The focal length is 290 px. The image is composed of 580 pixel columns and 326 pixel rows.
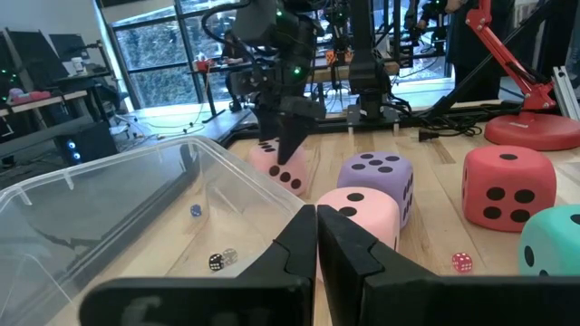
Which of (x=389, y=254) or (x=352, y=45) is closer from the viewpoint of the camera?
(x=389, y=254)

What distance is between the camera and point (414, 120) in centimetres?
69.9

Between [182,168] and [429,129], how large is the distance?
0.55 metres

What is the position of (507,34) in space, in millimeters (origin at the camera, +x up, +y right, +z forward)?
(283, 464, 626)

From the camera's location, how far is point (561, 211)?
236 millimetres

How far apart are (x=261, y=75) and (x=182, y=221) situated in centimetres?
25.3

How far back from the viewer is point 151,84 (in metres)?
5.20

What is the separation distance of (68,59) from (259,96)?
435.7 centimetres

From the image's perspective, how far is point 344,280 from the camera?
7.1 cm

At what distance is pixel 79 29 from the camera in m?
4.19

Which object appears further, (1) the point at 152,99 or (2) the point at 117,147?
(1) the point at 152,99

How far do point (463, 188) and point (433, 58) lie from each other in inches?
72.25

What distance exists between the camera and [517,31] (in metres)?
0.59

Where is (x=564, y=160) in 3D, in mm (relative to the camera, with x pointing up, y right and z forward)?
(8, 430, 459)

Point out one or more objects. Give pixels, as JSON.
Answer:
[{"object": "tub", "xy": [136, 213]}]

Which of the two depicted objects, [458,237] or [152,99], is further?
[152,99]

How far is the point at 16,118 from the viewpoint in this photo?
297.9 centimetres

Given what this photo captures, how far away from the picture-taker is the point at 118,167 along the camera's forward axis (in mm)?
310
